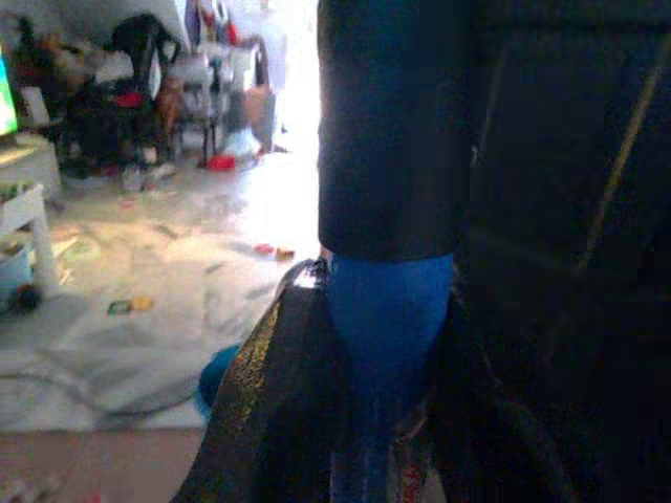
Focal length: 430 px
The photo places the surface at (x=93, y=416) at a depth of 100.6 centimeters.
Relative to the camera, the surface at (x=44, y=235) sits at a depth of 137.3 centimeters.
A string stretched from the surface at (x=359, y=433) to the surface at (x=104, y=403) would measure 118.4 centimeters.
How much farther the surface at (x=104, y=403) is than the surface at (x=611, y=237) from the camera: 43.3 centimeters.
The vector from the surface at (x=93, y=416) to the surface at (x=44, y=235) has a length of 68.3 centimeters.
